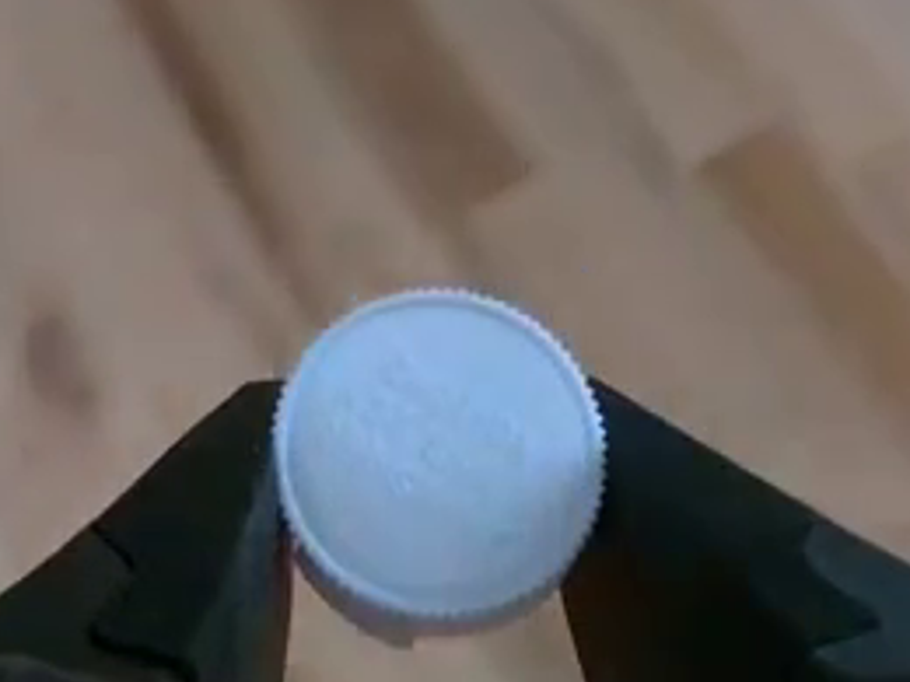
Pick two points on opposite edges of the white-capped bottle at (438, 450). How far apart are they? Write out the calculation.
Real size ≈ 2.7 cm
Opposite edges: (416, 295), (464, 631)
Size in pixels = √((464 - 416)² + (631 - 295)²) = 339 px
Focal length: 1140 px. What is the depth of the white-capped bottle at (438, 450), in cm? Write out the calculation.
Depth = focal length × real size / size in pixels = 1140 × 2.7 / 339 = 9.1 cm
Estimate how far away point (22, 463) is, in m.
0.293
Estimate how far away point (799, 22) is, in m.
0.376
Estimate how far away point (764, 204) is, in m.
0.344
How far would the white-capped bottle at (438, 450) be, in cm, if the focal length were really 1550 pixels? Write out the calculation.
Depth = focal length × real size / size in pixels = 1550 × 2.7 / 339 = 12.3 cm
